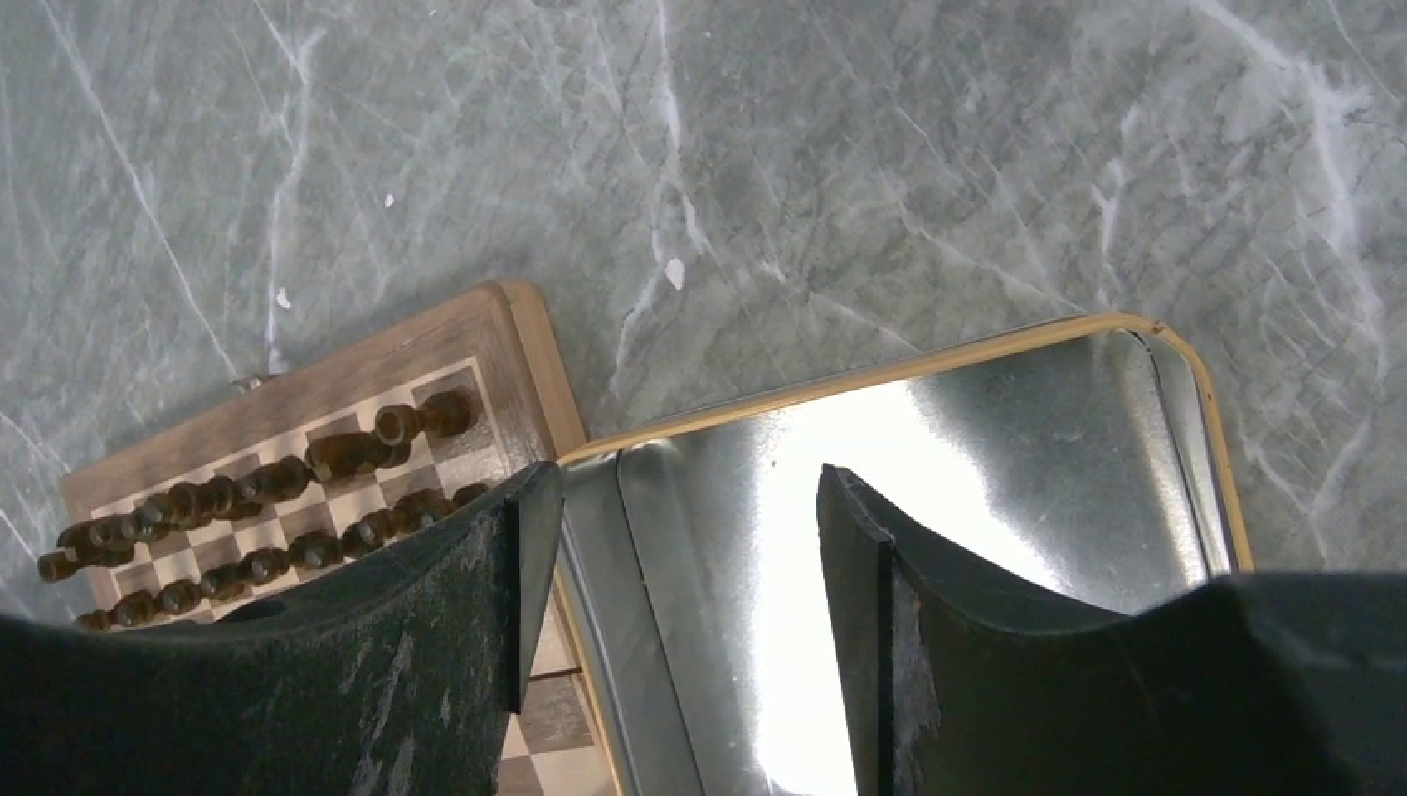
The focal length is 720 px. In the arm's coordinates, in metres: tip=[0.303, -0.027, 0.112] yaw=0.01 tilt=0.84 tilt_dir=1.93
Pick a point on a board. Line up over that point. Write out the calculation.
Board: at (477, 347)
Going straight down, the gripper lands at: (807, 422)
Error right in the picture ~ -0.117 m
Error up in the picture ~ 0.025 m
Picture right, in the arm's axes = (cos(yaw), sin(yaw)) = (cos(0.01), sin(0.01)) = (1.000, 0.010)
Picture up, in the arm's axes = (-sin(yaw), cos(yaw)) = (-0.010, 1.000)
Move = error right * picture right + error up * picture up = -0.117 * (1.000, 0.010) + 0.025 * (-0.010, 1.000) = (-0.117, 0.024) m
Target = tip + move = (0.303, -0.027) + (-0.117, 0.024) = (0.186, -0.003) m
Length of the move = sqrt((-0.117)**2 + 0.024**2) = 0.119 m
Lined up to begin with (within 0.02 m)? 0.119 >= 0.02, so no
